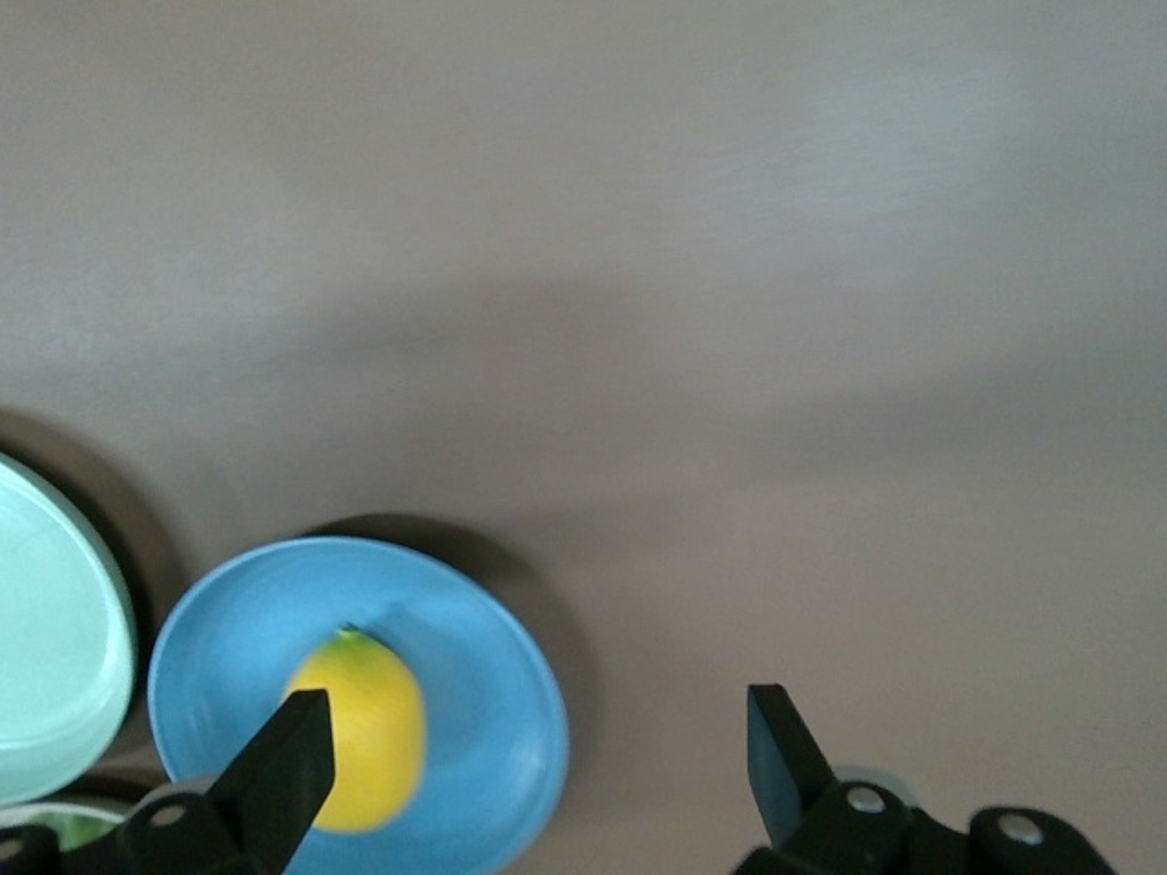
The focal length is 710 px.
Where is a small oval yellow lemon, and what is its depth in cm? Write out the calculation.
Position in the image: (374, 693)
Endpoints: (339, 630), (382, 824)
Span in pixels = √((382 − 339)² + (824 − 630)²) = 199 px
Actual span ≈ 8.6 cm
Distance from the camera = focal length × actual span / span in pixels = 710 × 8.6 / 199 = 30.7 cm
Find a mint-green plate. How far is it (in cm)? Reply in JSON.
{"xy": [66, 615], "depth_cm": 33.5}
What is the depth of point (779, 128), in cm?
27.3
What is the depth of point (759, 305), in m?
0.291
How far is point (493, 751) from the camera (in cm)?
34.2
